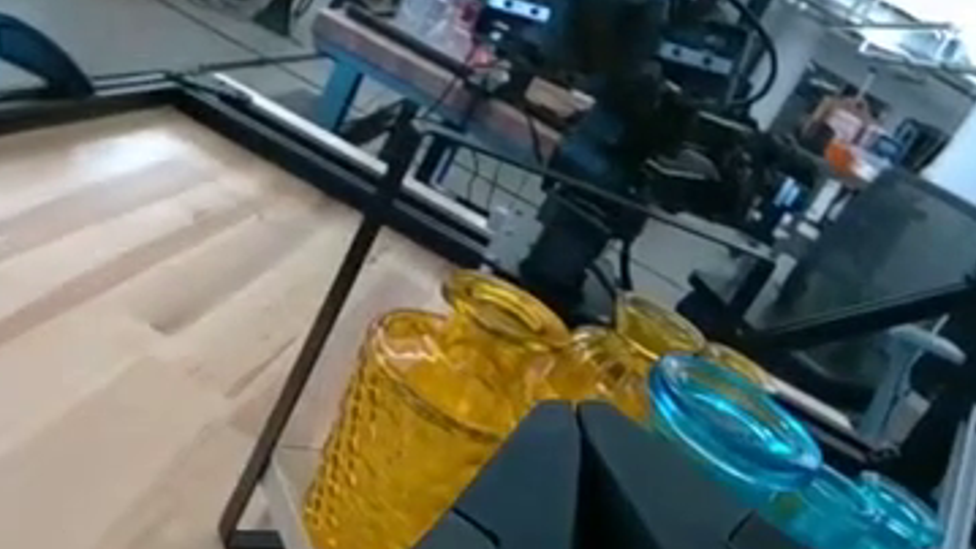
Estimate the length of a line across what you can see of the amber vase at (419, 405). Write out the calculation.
Actual span ≈ 10.7 cm
Edge pixels: (307, 532), (520, 292)
Apparent span = √((520 − 307)² + (532 − 292)²) = 321 px
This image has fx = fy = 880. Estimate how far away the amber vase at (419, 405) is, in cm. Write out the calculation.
Distance from the camera = focal length × actual span / apparent span = 880 × 10.7 / 321 = 29.3 cm
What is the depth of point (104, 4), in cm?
438.4
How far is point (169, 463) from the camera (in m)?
0.366
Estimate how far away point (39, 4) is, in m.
3.840
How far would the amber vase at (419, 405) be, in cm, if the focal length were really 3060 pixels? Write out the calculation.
Distance from the camera = focal length × actual span / apparent span = 3060 × 10.7 / 321 = 102.0 cm
